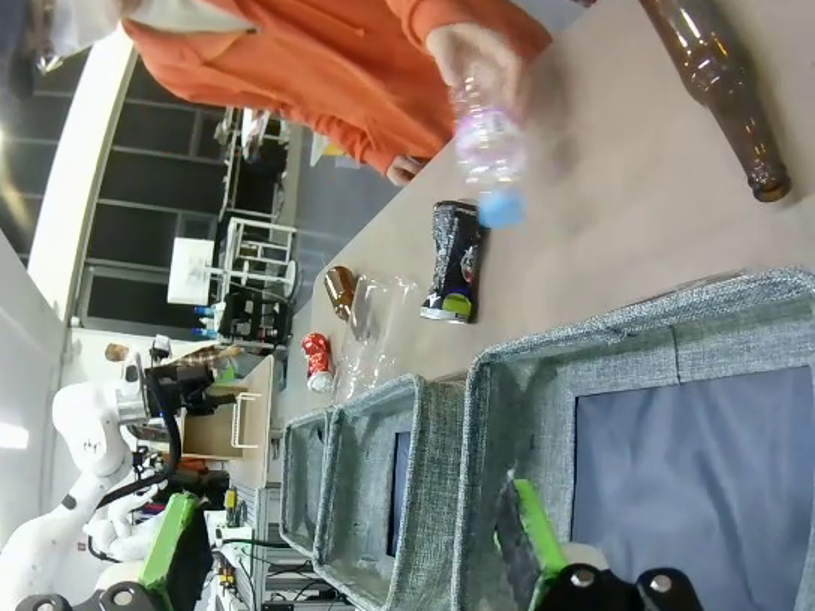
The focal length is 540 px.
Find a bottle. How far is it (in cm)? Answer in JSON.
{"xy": [706, 51], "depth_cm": 23.4}
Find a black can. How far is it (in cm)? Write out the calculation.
Location: (457, 231)
Opposite edges: (445, 321), (460, 201)
Span in pixels = sqrt((460 - 445)^2 + (321 - 201)^2) = 121 px
Actual span ≈ 12.7 cm
Distance = focal length * actual span / span in pixels = 540 * 12.7 / 121 = 56.7 cm
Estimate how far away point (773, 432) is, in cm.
22.5
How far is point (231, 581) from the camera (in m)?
2.44
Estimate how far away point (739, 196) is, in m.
0.26
